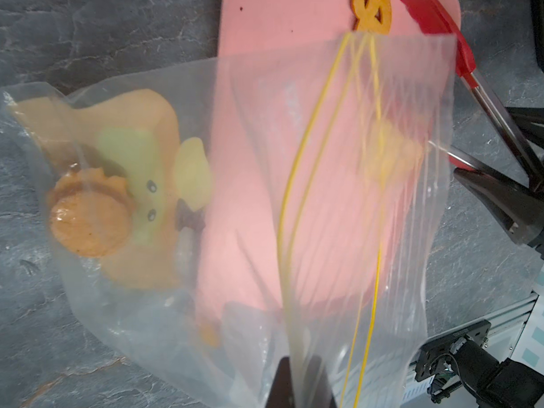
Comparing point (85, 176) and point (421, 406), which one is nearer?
point (85, 176)

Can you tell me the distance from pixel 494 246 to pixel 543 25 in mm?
304

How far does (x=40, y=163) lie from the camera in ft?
0.588

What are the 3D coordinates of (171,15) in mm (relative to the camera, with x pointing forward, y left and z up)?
(185, 59, 105)

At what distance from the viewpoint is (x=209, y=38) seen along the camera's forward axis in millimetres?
197

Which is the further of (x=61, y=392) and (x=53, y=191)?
(x=61, y=392)

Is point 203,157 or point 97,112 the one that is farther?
point 203,157

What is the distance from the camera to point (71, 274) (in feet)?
0.674

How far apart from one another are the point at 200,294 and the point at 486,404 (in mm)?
492

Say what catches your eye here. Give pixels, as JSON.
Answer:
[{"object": "yellow zip strip", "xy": [290, 186]}]

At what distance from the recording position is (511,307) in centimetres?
58.9

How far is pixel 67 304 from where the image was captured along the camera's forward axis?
0.217 metres

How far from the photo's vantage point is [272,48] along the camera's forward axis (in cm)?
21.1

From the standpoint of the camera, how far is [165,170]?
20.0cm

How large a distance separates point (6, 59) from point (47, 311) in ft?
0.477

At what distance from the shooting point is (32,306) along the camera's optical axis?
0.209 meters

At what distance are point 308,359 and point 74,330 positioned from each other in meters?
0.209

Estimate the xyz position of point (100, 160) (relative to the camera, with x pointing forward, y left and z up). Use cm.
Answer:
(18.4, 9.9, 2.4)
